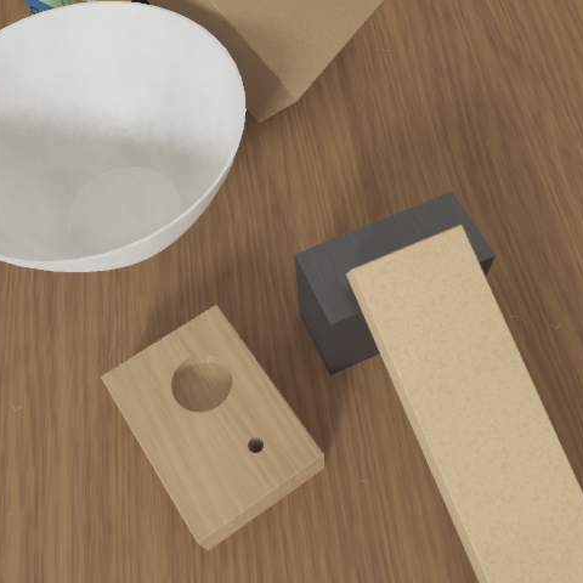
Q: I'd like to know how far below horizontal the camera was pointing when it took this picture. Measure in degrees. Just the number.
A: 63
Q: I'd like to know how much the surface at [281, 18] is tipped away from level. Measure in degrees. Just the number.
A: 40
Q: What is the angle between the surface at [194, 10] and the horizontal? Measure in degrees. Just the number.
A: 90
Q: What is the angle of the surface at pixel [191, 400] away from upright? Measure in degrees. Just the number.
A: 90
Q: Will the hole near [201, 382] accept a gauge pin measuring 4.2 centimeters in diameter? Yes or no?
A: No.
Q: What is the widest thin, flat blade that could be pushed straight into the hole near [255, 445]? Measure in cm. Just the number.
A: 0.6
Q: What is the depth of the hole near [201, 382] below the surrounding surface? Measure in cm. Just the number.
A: 0.9
